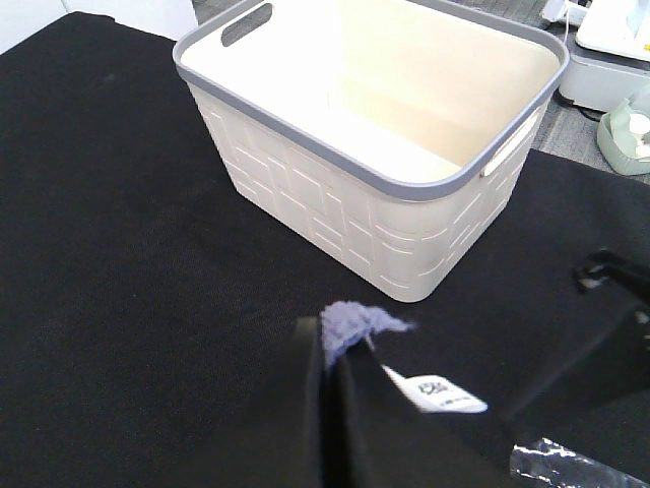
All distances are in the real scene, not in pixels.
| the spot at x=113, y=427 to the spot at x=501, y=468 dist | 36.6 centimeters |
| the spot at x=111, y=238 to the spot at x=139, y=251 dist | 4.9 centimeters |
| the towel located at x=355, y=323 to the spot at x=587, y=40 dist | 183.3 centimeters |
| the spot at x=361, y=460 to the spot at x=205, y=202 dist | 63.0 centimeters |
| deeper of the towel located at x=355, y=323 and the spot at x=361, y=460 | the towel located at x=355, y=323 |
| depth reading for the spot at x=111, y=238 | 64.9 centimeters |
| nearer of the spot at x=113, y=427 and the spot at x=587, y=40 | the spot at x=113, y=427 |
